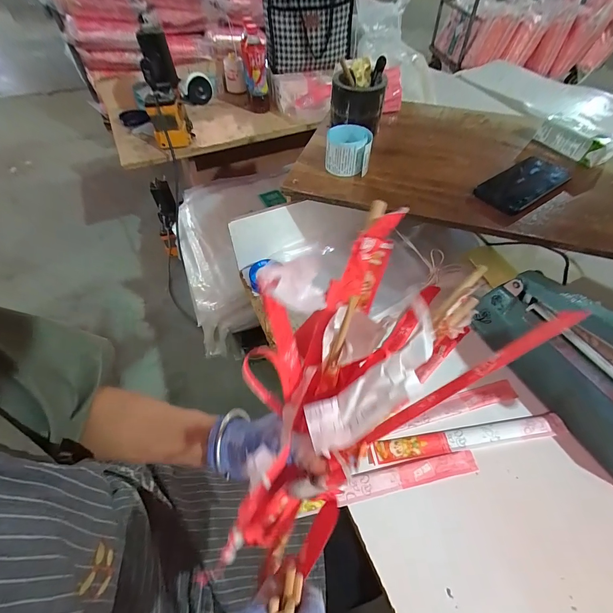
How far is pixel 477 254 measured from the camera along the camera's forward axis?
2.008 ft

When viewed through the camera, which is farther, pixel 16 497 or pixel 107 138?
pixel 107 138

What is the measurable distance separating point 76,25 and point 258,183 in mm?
1557

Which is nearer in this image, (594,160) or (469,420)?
(469,420)

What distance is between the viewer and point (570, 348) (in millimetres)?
415

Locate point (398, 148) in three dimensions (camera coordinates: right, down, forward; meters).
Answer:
(0.176, -0.301, 0.593)

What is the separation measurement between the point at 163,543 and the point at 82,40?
2303 millimetres

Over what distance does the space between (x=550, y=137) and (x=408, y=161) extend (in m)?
0.297

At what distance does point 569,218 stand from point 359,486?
51.1 cm

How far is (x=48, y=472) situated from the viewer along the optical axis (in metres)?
0.212

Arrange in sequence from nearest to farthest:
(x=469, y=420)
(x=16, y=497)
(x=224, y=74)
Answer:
1. (x=16, y=497)
2. (x=469, y=420)
3. (x=224, y=74)

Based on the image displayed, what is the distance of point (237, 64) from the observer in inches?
43.22

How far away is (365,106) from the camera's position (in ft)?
1.800

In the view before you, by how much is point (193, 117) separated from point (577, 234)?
1192 mm

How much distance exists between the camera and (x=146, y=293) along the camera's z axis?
1.142 m

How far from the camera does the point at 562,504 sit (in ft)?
1.249

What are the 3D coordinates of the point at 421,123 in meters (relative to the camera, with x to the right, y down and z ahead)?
(0.244, -0.388, 0.658)

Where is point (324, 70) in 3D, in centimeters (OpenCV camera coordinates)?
(6.0, -79.6, 104.9)

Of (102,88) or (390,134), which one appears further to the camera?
(102,88)

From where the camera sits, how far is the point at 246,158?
3.952 ft

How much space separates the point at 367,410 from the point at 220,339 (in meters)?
0.627

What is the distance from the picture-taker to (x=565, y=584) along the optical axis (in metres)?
0.338

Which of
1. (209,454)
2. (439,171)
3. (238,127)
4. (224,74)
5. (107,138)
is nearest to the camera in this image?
(209,454)
